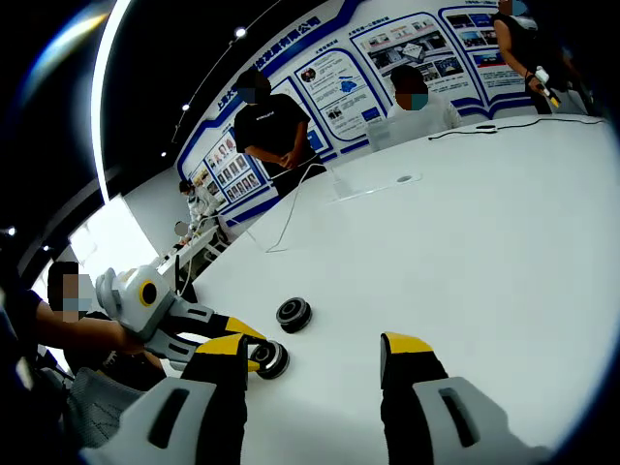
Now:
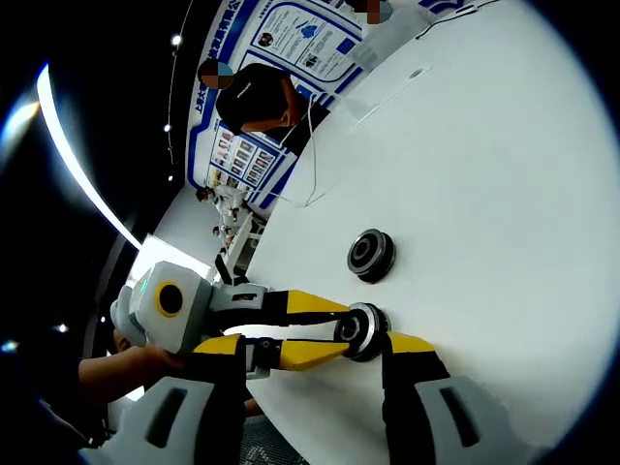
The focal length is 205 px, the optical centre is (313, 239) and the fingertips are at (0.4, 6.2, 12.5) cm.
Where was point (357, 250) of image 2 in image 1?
[286, 308]
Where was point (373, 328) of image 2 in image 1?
[276, 358]
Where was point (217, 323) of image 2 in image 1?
[172, 324]
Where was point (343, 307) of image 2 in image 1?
[263, 338]
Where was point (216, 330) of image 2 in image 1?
[170, 330]
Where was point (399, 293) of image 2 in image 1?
[303, 345]
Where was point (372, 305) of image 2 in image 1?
[281, 345]
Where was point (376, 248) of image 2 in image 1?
[297, 311]
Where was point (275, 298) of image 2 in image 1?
[219, 319]
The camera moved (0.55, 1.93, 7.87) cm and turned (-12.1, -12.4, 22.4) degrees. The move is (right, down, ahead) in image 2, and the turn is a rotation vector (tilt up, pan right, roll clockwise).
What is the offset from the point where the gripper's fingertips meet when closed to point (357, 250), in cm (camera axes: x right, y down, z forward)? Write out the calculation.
Same point in image 1: (286, 308)
Lens distortion: too large to triangulate
Depth ≈ 17.2 cm
Right of the camera = (x - centre x) * depth / focal length = (357 - 313) * 17.2 / 205 = 3.7 cm
Down from the camera = (y - centre y) * depth / focal length = (250 - 239) * 17.2 / 205 = 0.9 cm
Offset = (right, down, depth) - fingertips = (3.7, 0.9, 17.2) - (0.4, 6.2, 12.5) = (3.3, -5.3, 4.7) cm
Between the fingers? no
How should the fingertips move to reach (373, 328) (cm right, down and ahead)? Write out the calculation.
Same point in image 1: (276, 358)
Lens distortion: too large to triangulate
Depth ≈ 11.8 cm
Right of the camera ≈ 3.8 cm
Down from the camera ≈ 5.6 cm
Offset = (right, down, depth) - fingertips = (3.8, 5.6, 11.8) - (0.4, 6.2, 12.5) = (3.4, -0.6, -0.7) cm
Between the fingers? maybe
